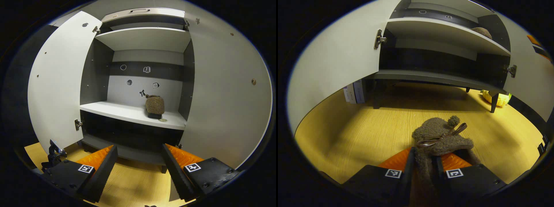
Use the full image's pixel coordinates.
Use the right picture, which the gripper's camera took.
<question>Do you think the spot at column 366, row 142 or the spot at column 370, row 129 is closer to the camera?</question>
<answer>the spot at column 366, row 142</answer>
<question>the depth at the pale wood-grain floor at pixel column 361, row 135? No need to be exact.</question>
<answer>I'd say 17 centimeters.</answer>
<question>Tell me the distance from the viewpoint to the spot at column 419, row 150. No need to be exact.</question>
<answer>11 centimeters from the camera.</answer>
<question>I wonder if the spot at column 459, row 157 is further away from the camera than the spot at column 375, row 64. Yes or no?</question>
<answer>no</answer>
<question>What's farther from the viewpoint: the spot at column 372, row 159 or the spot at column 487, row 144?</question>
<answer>The spot at column 487, row 144, by depth.</answer>
